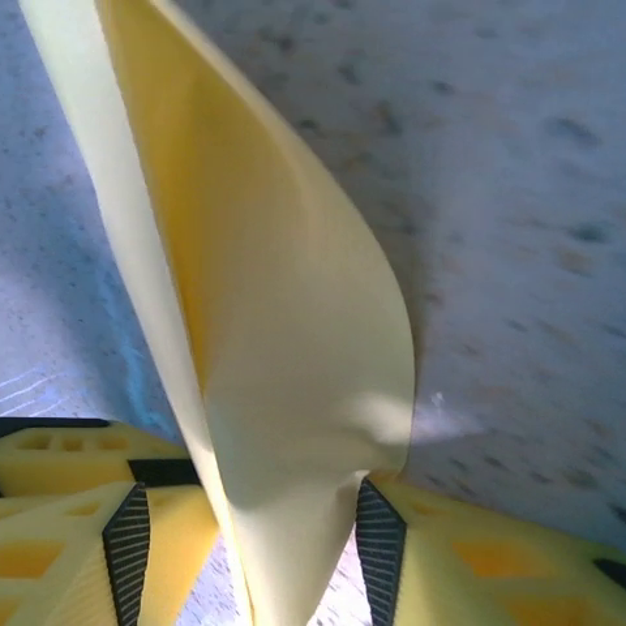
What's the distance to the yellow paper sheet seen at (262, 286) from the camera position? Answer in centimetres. Approx. 8.8cm
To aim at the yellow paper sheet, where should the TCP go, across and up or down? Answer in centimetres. Right: 0.1cm, up: 3.8cm
